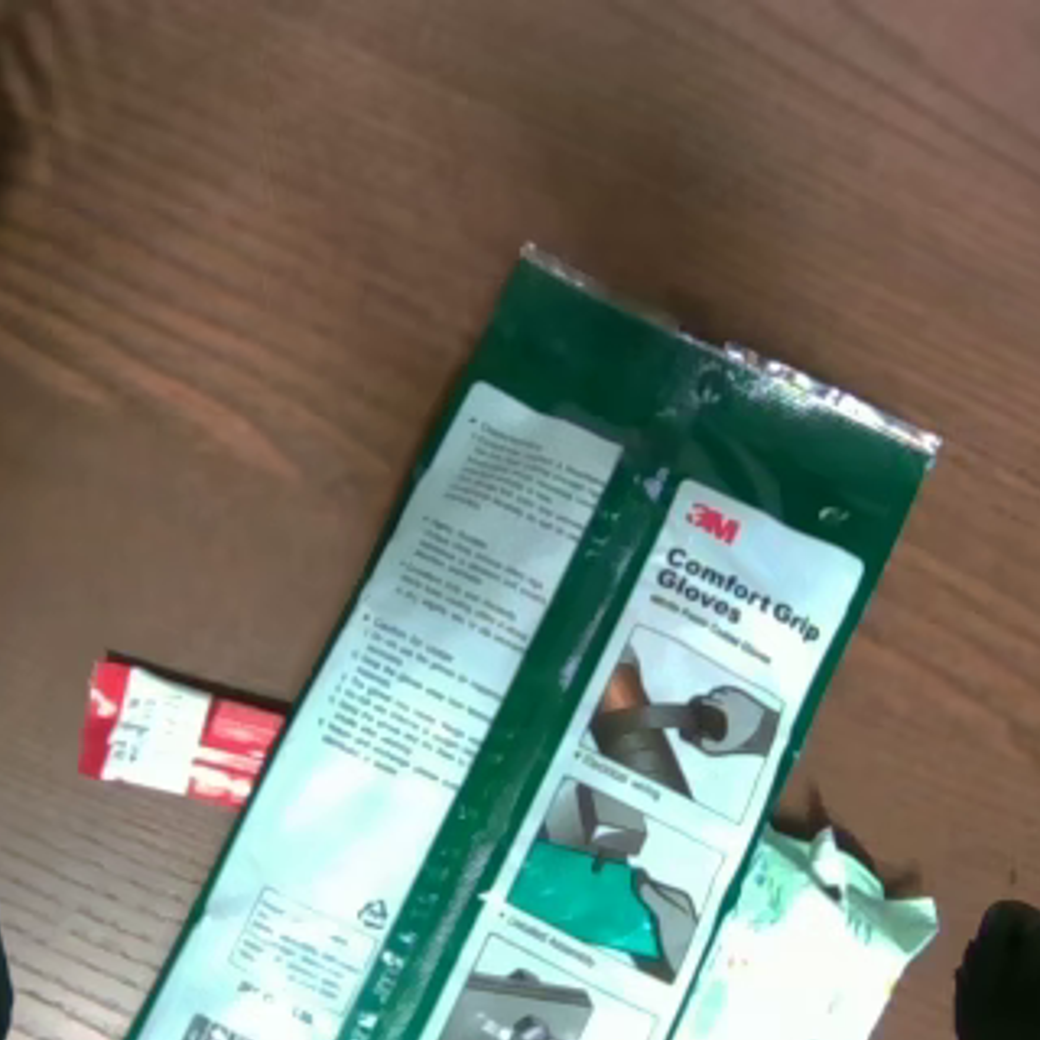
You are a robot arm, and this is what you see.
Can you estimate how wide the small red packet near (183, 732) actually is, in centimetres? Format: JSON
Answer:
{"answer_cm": 3.2}
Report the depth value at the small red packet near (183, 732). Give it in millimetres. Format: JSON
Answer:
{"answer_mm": 304}
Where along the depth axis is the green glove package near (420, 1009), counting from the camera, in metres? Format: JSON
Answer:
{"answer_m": 0.283}
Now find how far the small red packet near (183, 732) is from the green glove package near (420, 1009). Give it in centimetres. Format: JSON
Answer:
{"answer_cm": 10.2}
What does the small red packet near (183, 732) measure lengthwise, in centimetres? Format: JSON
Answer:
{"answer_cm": 5.2}
